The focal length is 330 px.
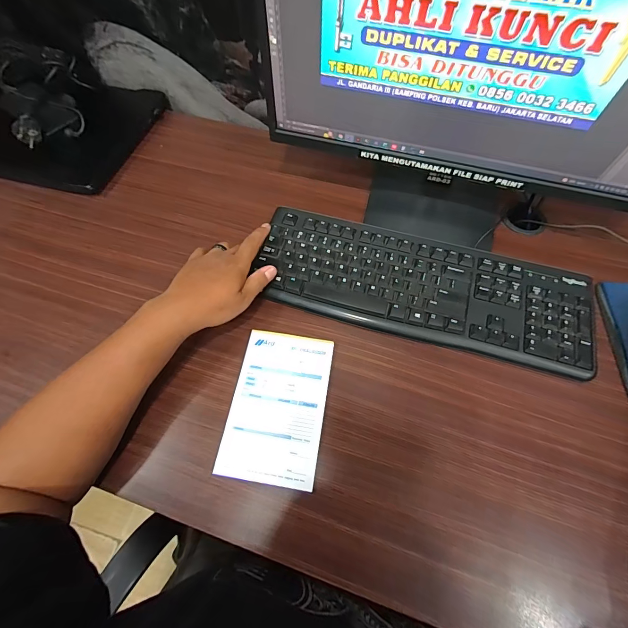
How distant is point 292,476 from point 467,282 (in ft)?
1.046

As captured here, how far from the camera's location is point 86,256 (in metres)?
0.486

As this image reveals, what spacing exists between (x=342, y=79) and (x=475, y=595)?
0.552 meters

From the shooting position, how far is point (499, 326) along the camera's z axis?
0.403 metres

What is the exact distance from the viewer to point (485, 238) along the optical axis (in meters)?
0.466

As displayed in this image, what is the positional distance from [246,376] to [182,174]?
36.9 centimetres

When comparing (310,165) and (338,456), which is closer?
(338,456)

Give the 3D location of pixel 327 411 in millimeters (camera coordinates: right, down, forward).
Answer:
(16, 113, 380)

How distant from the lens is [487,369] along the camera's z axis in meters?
0.399

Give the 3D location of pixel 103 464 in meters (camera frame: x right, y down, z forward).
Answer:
(-0.219, 0.156, 0.341)

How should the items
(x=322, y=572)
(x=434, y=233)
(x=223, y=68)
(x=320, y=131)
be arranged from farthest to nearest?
(x=223, y=68) → (x=434, y=233) → (x=320, y=131) → (x=322, y=572)

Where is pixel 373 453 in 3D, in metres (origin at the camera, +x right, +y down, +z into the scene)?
(0.065, 0.152, 0.359)

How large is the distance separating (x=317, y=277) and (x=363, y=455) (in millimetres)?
224

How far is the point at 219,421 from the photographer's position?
381 millimetres

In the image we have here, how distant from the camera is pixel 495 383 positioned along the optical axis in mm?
394

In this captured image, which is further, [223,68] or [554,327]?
[223,68]

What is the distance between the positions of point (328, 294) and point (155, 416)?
255mm

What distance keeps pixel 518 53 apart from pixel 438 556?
492 millimetres

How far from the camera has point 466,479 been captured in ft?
1.139

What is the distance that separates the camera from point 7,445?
0.292m

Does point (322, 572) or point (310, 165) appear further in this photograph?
point (310, 165)

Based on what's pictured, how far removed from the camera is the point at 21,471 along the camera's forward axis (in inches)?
11.12

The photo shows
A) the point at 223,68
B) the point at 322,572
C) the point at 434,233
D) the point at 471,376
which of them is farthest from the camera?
the point at 223,68
